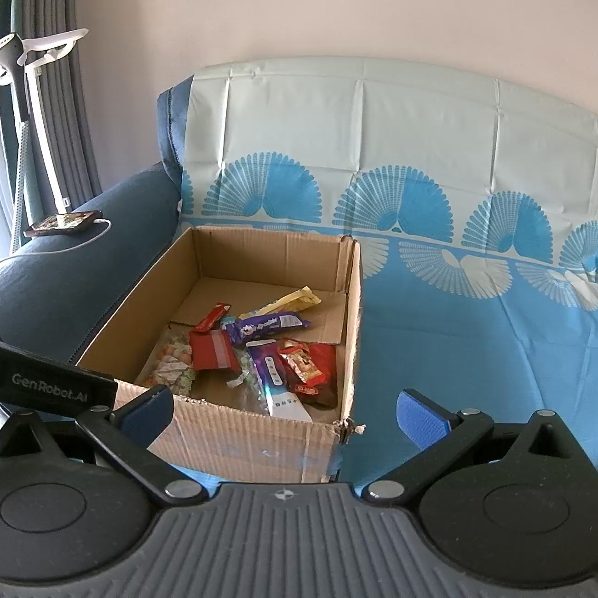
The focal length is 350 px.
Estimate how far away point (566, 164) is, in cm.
58.7
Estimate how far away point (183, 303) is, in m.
0.56
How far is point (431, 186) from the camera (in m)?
0.69
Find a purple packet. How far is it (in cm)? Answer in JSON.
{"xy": [257, 326], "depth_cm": 47.8}
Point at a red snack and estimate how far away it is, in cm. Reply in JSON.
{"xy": [211, 347], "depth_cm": 44.2}
